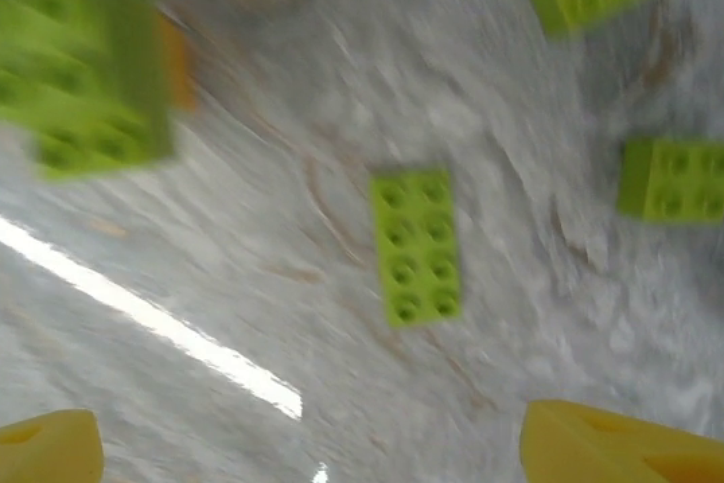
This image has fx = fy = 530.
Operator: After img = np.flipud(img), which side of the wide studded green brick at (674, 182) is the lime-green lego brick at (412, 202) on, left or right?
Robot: left
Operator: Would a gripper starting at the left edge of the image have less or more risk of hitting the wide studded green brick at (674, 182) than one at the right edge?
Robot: less
